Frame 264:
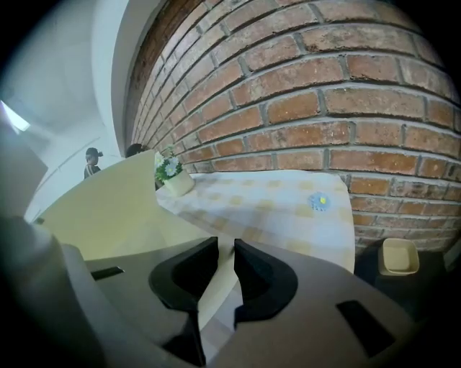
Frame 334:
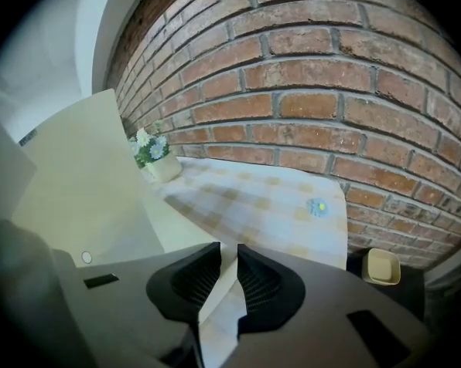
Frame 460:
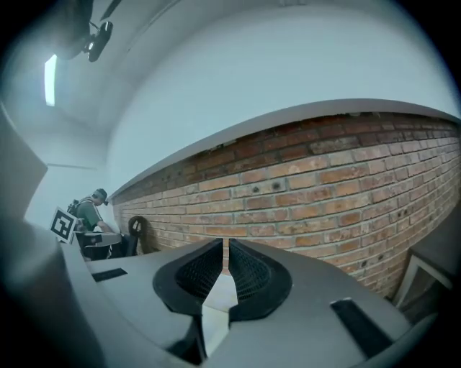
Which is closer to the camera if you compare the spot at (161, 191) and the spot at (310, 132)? The spot at (310, 132) is the nearer one.
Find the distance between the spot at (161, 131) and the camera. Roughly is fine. 21 in.
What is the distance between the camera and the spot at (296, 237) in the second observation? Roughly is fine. The spot at (296, 237) in the second observation sits about 6 in away.
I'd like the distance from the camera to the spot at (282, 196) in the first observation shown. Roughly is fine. 8 in or so.
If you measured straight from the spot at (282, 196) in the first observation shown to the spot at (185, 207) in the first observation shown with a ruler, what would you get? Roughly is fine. They're about 11 in apart.
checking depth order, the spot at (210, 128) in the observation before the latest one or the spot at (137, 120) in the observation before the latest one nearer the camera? The spot at (210, 128) in the observation before the latest one, it seems.
